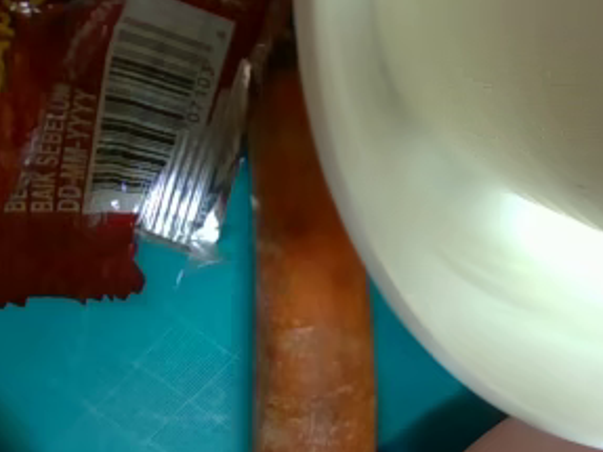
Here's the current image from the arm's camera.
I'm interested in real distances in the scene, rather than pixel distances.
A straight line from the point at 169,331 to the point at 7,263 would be 38mm long.
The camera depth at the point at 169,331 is 120mm.
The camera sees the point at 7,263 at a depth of 88mm.
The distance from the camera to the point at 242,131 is 109mm.
